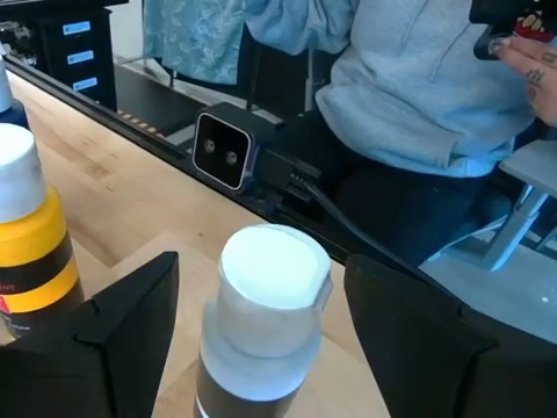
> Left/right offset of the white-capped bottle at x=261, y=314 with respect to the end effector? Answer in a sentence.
It comes to 0.3 centimeters left.
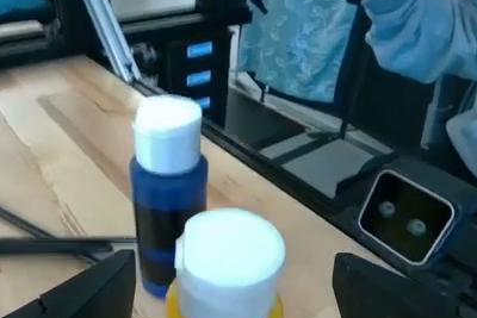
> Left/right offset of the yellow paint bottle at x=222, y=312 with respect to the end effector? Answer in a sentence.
It comes to 0.5 centimeters left.
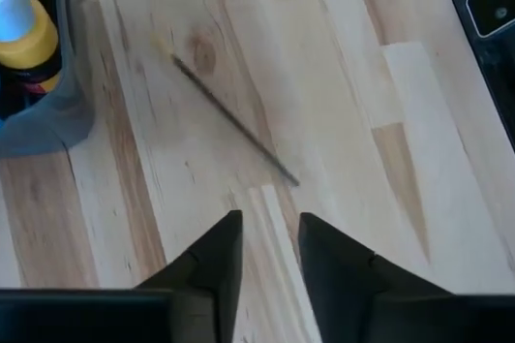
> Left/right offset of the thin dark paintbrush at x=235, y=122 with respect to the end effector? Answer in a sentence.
It comes to 1.8 centimeters left.
